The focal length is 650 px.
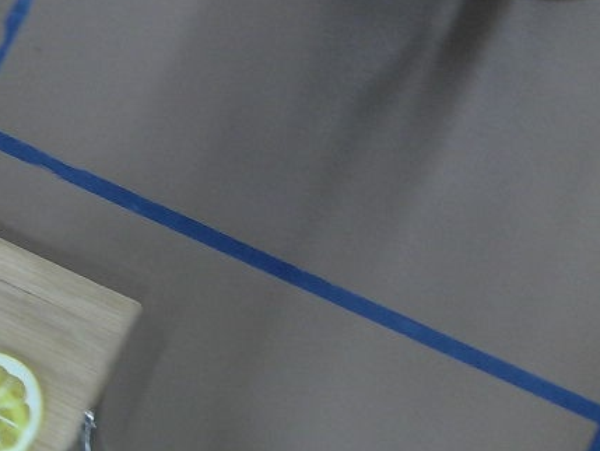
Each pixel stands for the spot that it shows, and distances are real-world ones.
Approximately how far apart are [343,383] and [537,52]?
214mm

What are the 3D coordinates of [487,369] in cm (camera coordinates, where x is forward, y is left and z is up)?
(35.8, -10.3, -7.9)

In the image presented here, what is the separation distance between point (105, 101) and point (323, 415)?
0.699ft

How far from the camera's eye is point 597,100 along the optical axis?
373 mm

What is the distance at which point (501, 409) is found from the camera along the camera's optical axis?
1.171 feet

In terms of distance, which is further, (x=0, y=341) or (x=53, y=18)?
(x=53, y=18)

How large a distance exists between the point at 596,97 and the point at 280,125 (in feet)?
0.582

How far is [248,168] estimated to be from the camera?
1.188 ft

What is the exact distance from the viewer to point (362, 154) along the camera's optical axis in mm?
365

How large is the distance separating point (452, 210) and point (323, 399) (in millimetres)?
126

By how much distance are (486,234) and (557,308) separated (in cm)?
5.6

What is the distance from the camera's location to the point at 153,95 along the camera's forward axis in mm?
364

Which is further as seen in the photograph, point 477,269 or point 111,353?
point 477,269

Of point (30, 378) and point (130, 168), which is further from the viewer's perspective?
point (130, 168)

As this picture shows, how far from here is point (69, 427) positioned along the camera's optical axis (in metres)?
0.331

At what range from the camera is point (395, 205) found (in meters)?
0.364

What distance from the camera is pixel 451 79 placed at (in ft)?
1.216

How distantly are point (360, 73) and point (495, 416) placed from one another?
0.204m

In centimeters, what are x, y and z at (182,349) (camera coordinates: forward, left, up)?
(35.3, 6.5, -6.9)

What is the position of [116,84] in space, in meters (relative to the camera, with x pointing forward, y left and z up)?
(0.363, 0.103, 0.079)

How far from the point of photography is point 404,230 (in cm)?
36.3
